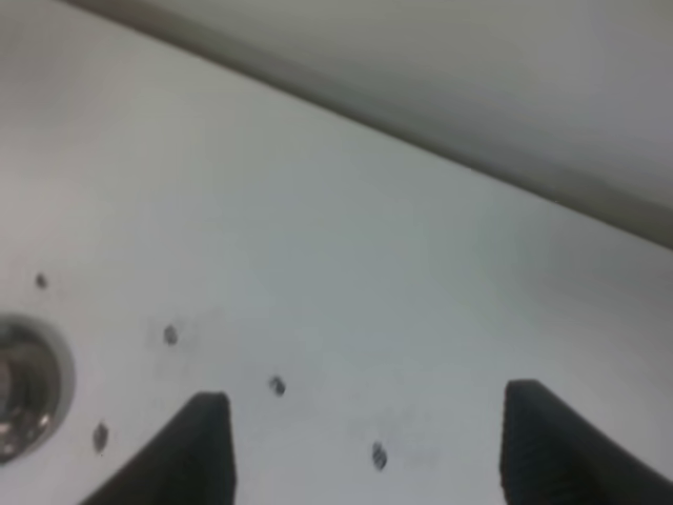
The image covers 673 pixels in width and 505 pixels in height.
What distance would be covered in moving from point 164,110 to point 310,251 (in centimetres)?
15.2

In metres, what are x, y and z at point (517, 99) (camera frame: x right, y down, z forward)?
(0.123, -0.107, 0.445)

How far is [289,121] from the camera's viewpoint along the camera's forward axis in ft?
1.532

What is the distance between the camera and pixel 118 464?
39.1cm

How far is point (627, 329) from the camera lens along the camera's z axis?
0.426m

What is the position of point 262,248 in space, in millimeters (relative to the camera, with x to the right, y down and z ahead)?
(-52, -3, 436)

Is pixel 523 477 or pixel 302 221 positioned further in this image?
pixel 302 221

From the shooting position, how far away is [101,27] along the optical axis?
0.487 m

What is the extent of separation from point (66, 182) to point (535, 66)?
1.063ft

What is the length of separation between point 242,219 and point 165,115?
0.099m

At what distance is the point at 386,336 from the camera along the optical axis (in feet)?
1.380

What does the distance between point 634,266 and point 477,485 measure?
0.596 feet

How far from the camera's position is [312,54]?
49.5 cm

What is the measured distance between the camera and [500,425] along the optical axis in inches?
15.99

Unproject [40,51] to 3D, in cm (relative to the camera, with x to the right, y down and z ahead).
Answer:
(-22.1, -15.0, 47.9)

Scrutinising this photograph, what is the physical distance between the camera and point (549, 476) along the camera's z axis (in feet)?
0.330

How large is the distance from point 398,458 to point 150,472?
32.8cm

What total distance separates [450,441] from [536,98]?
0.766 ft

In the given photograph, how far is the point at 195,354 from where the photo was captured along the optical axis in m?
0.413

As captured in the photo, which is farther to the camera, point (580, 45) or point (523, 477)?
point (580, 45)
